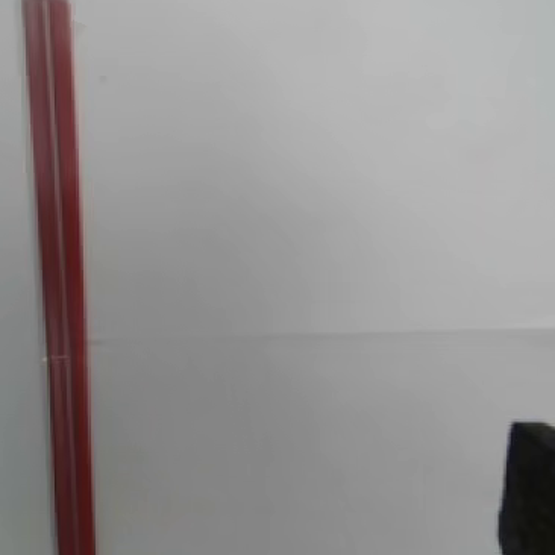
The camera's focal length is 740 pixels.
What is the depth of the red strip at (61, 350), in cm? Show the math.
True span: about 1.1 cm
Edge pixels: (46, 352), (87, 349)
Span in the image = sqrt((87 - 46)^2 + (352 - 349)^2) = 41 px
Depth = focal length * true span / span in the image = 740 * 1.1 / 41 = 19.9 cm
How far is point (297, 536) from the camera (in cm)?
22.5
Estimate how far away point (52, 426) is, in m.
0.215
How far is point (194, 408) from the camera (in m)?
0.214
